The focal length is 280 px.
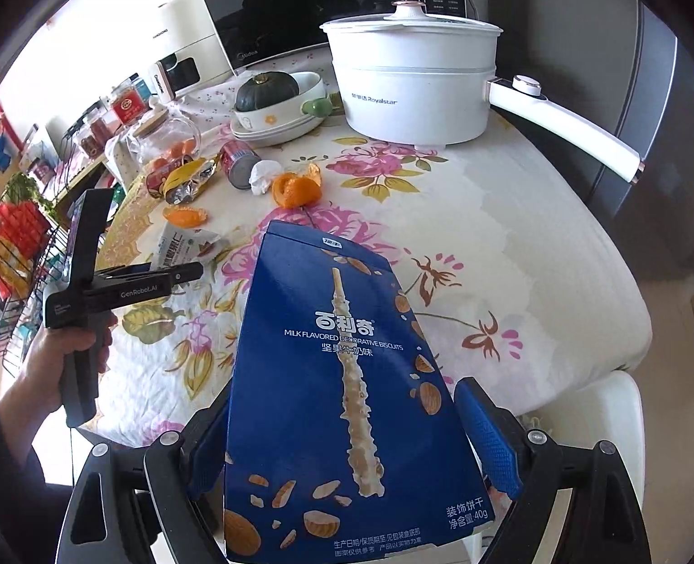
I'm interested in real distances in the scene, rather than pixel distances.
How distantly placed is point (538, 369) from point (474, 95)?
0.992 ft

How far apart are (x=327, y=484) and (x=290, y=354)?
4.8cm

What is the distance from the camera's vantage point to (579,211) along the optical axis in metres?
0.24

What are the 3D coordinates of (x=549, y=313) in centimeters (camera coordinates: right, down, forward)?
(17.0, 2.3, 18.9)

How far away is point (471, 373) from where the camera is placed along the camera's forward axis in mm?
180

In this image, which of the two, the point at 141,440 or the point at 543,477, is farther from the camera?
the point at 141,440

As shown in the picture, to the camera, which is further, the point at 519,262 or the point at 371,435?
the point at 519,262

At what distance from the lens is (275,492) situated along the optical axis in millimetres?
59

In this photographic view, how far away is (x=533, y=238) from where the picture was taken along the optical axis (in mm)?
231

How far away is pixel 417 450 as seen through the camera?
0.08 m

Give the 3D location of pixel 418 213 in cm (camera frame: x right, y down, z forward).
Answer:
(7.2, -7.1, 27.1)

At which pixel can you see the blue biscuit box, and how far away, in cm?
(348, 393), 9.3 cm

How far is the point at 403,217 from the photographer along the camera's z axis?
27.1cm

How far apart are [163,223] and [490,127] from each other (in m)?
0.53

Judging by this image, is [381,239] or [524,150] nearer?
[381,239]

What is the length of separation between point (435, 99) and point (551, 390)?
0.31m

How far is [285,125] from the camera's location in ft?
1.17

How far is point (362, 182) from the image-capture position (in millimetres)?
312
